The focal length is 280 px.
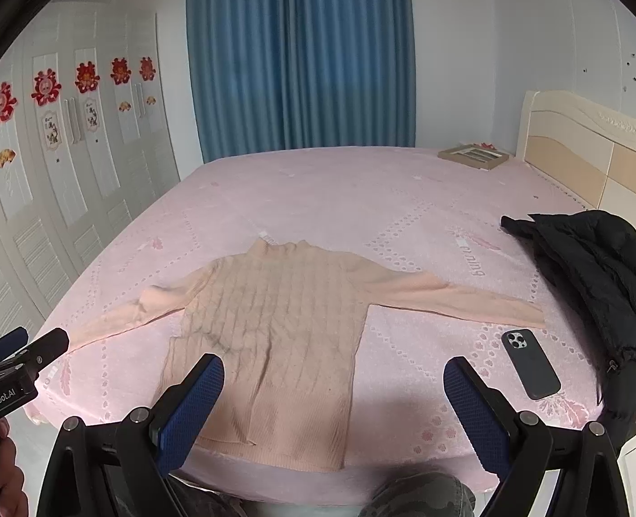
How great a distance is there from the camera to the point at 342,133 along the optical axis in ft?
7.106

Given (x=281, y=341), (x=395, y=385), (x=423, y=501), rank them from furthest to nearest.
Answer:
1. (x=281, y=341)
2. (x=395, y=385)
3. (x=423, y=501)

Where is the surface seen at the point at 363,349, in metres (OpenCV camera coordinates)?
(0.074, 0.149, 0.439)

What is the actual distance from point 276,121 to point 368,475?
2.391 meters

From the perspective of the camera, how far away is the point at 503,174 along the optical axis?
121.8cm

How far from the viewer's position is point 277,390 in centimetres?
37.3

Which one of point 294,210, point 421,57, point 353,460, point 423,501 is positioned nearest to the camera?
point 423,501

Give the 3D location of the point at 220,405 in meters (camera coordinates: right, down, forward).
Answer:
(-0.149, 0.216, 0.357)

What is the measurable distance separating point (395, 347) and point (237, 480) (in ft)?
1.147

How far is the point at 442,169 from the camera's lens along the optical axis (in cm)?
124.3

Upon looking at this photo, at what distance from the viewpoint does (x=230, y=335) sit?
1.541 ft

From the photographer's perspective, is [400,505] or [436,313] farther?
[436,313]

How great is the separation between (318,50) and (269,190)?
1.552 meters

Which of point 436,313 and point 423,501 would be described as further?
point 436,313

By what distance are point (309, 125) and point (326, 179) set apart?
4.075ft

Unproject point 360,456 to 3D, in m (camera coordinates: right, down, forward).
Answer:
(0.051, 0.252, 0.288)

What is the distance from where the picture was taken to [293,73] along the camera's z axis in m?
1.843

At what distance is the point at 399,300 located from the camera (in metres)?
0.524

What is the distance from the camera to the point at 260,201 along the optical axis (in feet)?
3.298

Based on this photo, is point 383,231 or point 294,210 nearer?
point 383,231

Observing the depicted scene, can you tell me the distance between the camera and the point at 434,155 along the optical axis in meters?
1.473

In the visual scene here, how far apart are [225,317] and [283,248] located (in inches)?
9.36

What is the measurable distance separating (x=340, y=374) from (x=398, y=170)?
1061 mm
